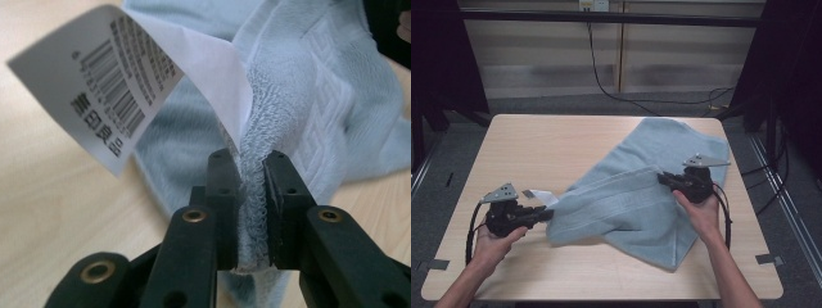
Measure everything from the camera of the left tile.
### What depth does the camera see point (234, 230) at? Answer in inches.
approximately 3.1 inches

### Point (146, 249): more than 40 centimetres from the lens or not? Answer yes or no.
no

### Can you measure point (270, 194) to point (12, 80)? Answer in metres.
approximately 0.247 metres

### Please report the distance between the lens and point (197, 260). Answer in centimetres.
approximately 5.6 centimetres

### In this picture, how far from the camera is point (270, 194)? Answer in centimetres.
approximately 8.9 centimetres

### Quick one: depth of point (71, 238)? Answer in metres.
approximately 0.165 metres

